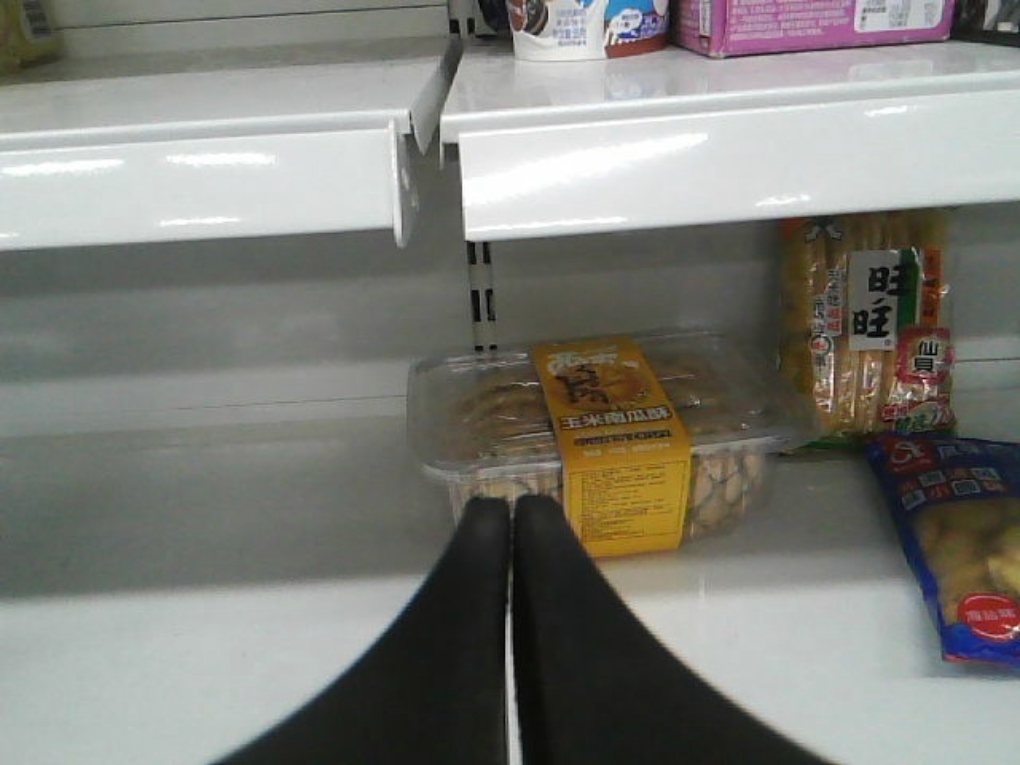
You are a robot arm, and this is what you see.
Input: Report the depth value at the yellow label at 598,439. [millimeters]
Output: 442 mm
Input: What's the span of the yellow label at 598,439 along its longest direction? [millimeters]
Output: 149 mm
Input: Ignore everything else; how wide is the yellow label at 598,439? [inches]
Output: 2.9 in
